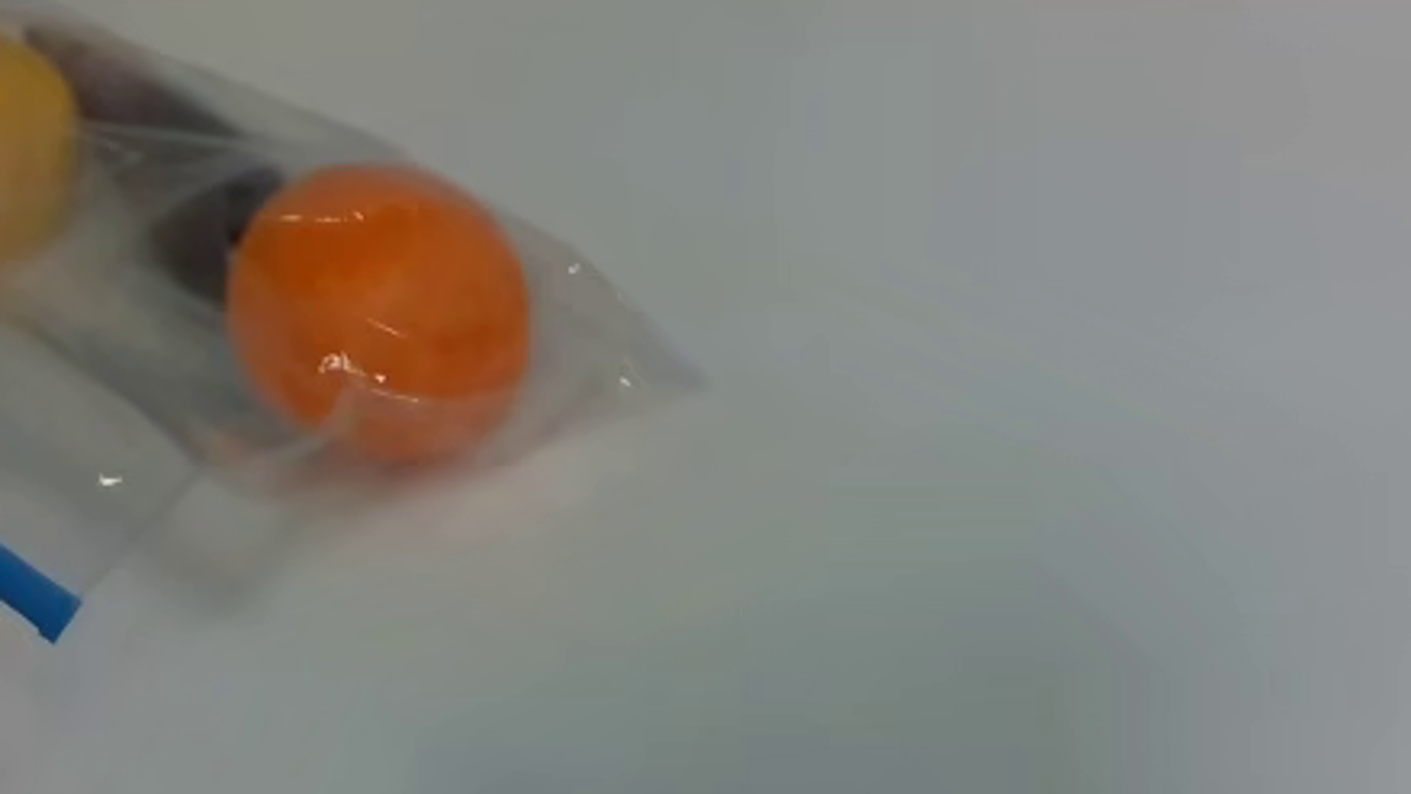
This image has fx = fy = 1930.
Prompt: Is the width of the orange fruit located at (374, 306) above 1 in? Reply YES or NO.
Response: YES.

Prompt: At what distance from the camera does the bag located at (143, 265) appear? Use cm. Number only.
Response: 56.3

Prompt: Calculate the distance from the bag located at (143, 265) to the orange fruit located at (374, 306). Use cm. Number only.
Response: 11.7

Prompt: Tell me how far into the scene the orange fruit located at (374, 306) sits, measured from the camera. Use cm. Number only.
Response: 47.9

